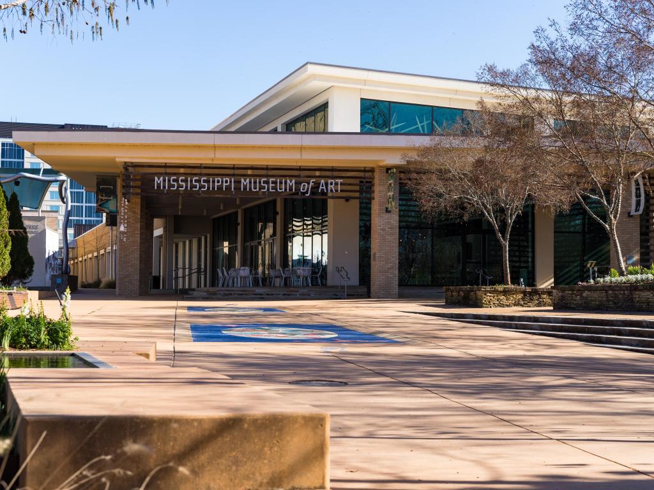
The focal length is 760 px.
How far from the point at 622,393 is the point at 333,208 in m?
24.4

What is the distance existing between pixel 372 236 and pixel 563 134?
10642 millimetres

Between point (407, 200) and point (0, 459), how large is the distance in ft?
97.8

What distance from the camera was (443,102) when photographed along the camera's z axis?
36875 mm

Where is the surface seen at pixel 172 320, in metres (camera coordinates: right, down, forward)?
(-3.36, 1.64, 16.47)

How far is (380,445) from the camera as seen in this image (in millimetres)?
5246

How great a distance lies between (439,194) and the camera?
26.4 m

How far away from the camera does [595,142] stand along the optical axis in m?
18.5

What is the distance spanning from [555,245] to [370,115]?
34.2 feet

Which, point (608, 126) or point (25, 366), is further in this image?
point (608, 126)

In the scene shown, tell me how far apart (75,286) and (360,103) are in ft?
51.7

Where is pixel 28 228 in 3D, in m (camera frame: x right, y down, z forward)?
(-15.35, -0.84, 38.97)

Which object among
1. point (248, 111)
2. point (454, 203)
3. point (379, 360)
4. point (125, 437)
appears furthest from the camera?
point (248, 111)

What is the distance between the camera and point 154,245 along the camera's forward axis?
58.3 meters

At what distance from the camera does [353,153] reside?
28.0m

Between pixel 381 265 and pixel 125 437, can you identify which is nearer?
pixel 125 437

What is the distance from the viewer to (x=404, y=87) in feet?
118

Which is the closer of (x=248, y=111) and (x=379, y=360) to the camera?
(x=379, y=360)

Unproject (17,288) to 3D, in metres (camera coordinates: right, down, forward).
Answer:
(-9.52, 1.33, 23.33)

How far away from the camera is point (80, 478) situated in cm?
324

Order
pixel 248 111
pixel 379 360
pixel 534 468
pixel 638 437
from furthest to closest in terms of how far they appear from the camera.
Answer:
1. pixel 248 111
2. pixel 379 360
3. pixel 638 437
4. pixel 534 468

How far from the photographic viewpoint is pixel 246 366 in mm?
9211

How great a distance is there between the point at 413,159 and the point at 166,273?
87.0 feet
